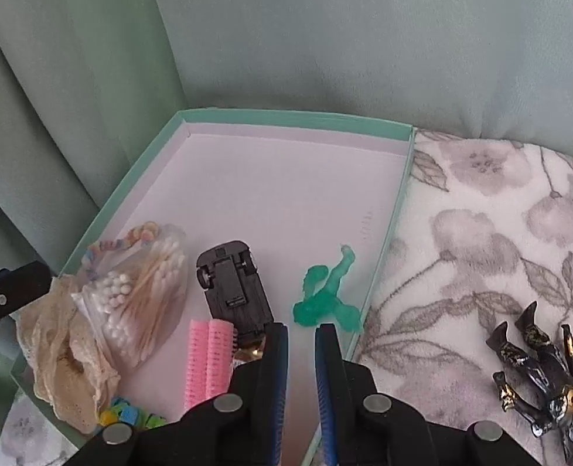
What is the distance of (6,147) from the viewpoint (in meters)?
0.198

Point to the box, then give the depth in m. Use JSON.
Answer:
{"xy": [232, 118], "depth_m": 0.323}

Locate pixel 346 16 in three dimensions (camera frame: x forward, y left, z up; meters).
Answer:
(0.217, -0.041, 0.152)

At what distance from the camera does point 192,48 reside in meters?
0.288

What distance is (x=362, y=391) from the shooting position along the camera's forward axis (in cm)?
8.0

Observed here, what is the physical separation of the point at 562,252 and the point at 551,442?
12.5 cm

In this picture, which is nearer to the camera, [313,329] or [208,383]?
[208,383]

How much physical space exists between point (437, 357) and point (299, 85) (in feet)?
0.771

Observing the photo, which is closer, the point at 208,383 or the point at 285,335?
the point at 285,335

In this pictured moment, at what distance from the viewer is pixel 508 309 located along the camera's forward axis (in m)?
0.184

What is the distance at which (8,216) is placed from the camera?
0.735 feet

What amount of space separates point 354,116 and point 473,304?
164mm

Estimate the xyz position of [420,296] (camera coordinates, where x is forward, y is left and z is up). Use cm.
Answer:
(20.6, -8.1, -3.8)

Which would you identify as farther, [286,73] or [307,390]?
[286,73]

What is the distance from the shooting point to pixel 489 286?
0.196 metres

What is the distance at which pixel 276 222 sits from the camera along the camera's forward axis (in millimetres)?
264

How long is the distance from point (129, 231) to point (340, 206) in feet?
0.576

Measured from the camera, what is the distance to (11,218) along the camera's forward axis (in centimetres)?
22.6
